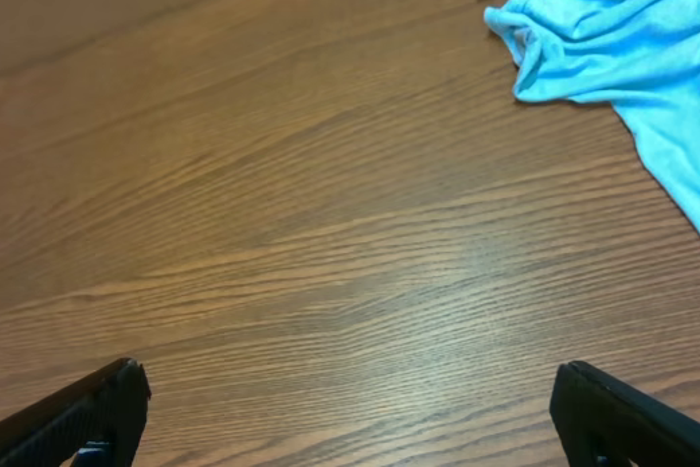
Along the line the hand is pointing, how far ahead of the fingertips does the pale blue cloth near x=626, y=43 lie?
[A] 31.9cm [B] 20.5cm
Answer: A
Should the end effector go left or right so it's aligned with the pale blue cloth near x=626, y=43?
[A] left [B] right
Answer: B
